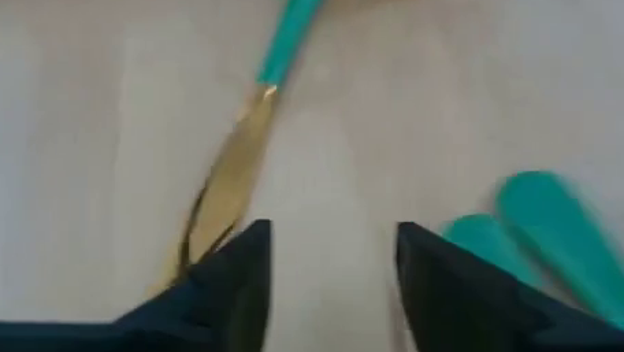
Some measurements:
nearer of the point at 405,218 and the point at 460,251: point at 460,251
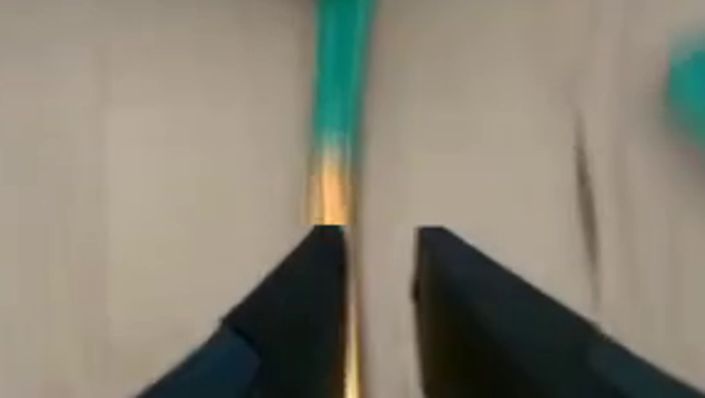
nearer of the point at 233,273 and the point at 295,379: point at 295,379
